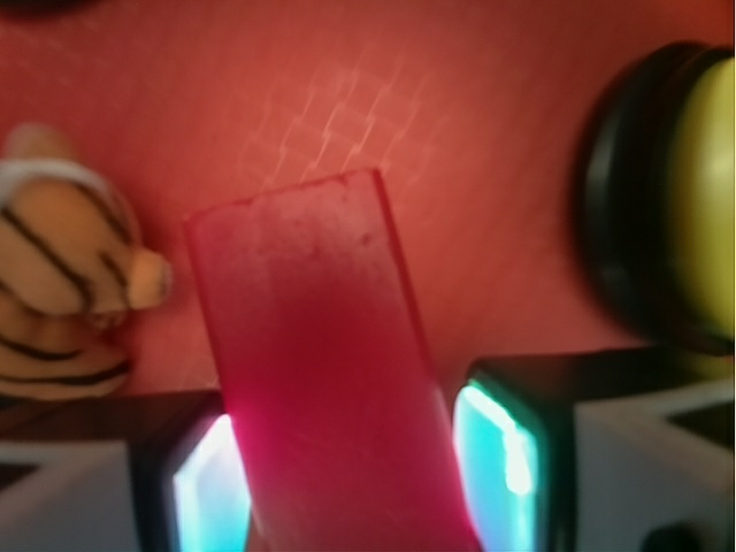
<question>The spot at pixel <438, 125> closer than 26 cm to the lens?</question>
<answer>yes</answer>
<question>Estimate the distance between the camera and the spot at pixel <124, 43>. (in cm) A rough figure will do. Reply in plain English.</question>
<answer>The depth is 10 cm.</answer>
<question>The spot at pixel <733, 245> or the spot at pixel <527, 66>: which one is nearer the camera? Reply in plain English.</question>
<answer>the spot at pixel <733, 245></answer>
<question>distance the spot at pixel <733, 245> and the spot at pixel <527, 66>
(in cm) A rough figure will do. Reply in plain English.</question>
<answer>roughly 7 cm</answer>
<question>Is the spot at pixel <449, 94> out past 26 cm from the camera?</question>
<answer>no</answer>
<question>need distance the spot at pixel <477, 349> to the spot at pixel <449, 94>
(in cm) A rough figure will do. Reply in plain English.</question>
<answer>Approximately 7 cm.</answer>
